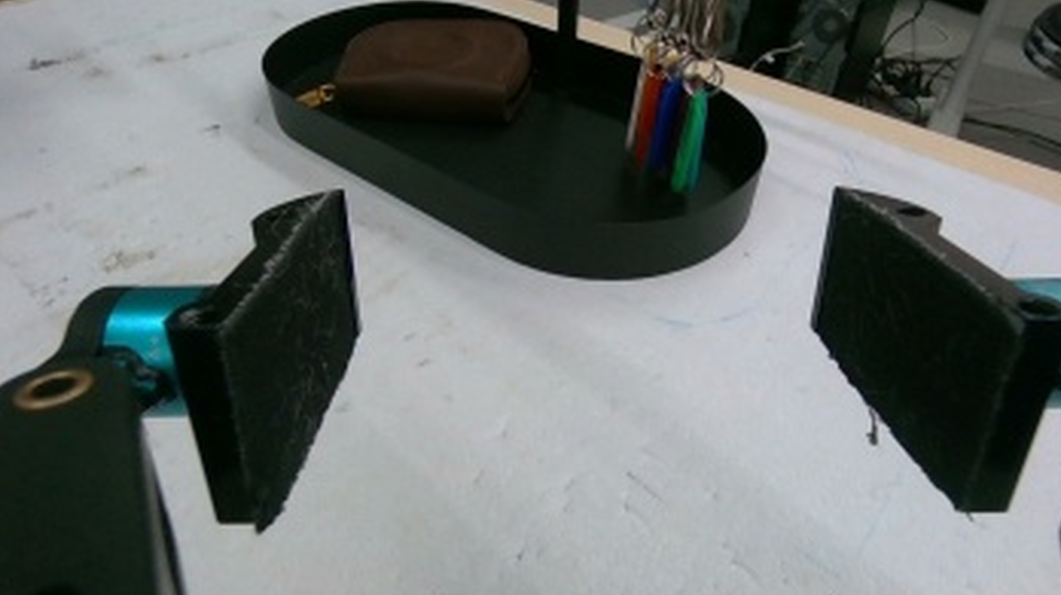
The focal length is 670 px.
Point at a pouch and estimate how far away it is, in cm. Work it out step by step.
Position in the image: (428, 68)
Edge pixels: (336, 71), (528, 71)
Apparent size = 528 - 336 = 192 px
Physical size ≈ 10.8 cm
Depth = focal length · physical size / apparent size = 670 · 10.8 / 192 = 37.7 cm
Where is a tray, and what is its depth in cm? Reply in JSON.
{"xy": [532, 184], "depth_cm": 32.8}
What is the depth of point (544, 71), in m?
0.417
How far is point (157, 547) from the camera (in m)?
0.051
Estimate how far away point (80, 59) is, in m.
0.442
